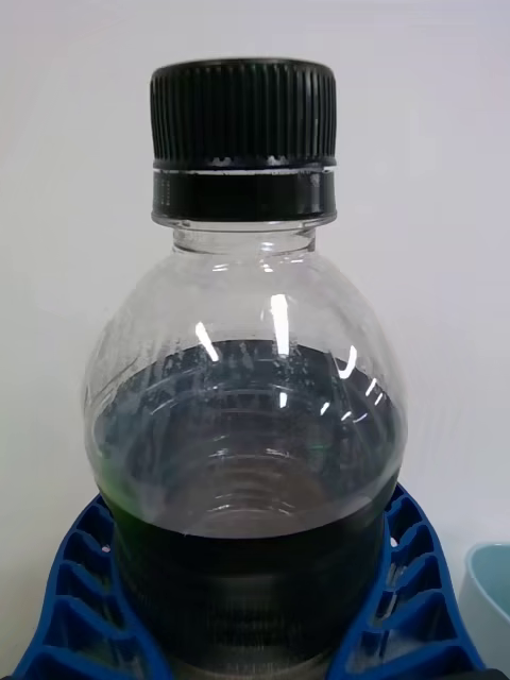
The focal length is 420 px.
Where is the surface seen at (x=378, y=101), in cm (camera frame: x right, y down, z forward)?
(10.3, -19.9, 34.2)

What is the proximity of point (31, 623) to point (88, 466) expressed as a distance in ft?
0.435

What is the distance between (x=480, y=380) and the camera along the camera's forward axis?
42.5 cm

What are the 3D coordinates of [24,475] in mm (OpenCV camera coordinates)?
(-166, 97, 300)

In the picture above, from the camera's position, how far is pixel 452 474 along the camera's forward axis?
1.439 feet

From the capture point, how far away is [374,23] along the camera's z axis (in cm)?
33.1

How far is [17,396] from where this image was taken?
0.290 metres

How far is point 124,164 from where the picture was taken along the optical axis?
0.953 feet

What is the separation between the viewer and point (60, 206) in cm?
28.1

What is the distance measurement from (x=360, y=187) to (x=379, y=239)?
47 millimetres

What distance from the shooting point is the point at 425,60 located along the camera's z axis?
0.349 meters

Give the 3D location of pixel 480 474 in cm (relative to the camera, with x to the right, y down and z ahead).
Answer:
(24.8, 14.4, 45.2)

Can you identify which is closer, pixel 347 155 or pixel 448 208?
pixel 347 155

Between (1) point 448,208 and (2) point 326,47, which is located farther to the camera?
(1) point 448,208

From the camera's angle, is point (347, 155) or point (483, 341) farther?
point (483, 341)

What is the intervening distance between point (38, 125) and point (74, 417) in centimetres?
20.0

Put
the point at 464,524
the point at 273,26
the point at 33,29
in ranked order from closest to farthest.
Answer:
the point at 33,29
the point at 273,26
the point at 464,524

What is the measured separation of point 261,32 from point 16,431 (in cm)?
34.3

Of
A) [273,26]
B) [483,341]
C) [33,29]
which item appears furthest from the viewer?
[483,341]

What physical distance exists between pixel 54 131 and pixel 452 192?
0.329 metres

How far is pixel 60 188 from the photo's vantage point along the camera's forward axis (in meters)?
0.279

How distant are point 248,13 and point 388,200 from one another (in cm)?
17.8

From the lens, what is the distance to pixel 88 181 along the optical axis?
0.932 feet
